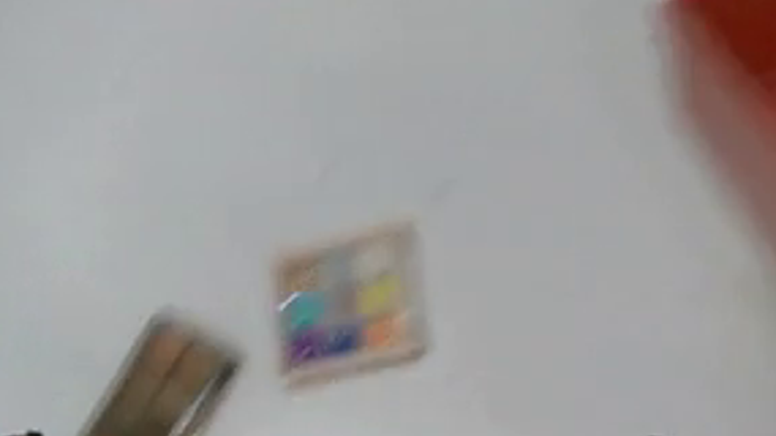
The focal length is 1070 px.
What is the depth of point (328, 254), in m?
0.536
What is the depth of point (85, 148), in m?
0.612
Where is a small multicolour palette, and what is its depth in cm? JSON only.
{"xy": [347, 292], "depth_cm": 52.5}
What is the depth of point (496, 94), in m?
0.541
